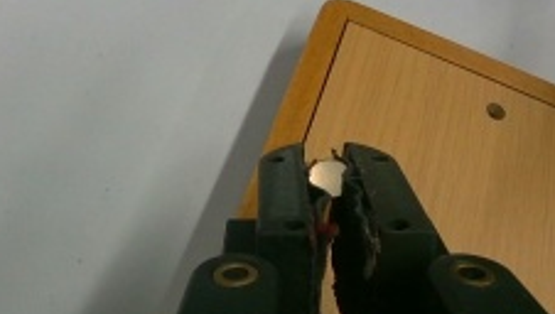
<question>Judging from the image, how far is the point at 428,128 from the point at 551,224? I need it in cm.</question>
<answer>I get 4.1 cm.</answer>
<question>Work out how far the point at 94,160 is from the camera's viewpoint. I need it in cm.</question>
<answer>Somewhere near 14.6 cm.</answer>
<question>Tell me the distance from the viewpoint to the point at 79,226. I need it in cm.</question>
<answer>It's roughly 13.6 cm from the lens.</answer>
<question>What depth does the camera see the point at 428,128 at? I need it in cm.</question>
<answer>It's roughly 14.8 cm from the lens.</answer>
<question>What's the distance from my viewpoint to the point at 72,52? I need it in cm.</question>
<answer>Depth: 16.1 cm.</answer>
